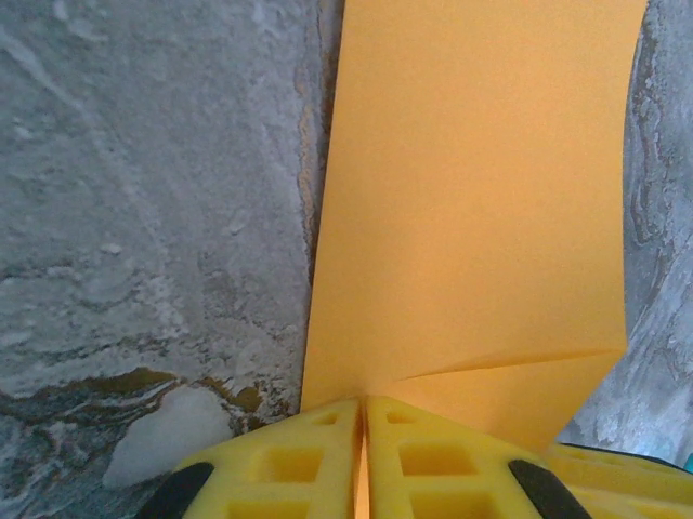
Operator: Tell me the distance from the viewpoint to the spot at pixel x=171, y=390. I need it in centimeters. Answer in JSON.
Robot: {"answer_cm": 7}
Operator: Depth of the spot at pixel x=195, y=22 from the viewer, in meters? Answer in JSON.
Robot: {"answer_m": 0.05}
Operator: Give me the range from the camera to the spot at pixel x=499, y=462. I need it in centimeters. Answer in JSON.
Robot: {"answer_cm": 6}
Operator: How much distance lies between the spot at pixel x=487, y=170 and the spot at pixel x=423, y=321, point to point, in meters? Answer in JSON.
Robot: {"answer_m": 0.04}
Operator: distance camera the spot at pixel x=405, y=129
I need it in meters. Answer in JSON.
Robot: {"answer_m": 0.08}
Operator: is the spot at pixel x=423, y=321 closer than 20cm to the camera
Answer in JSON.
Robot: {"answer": true}
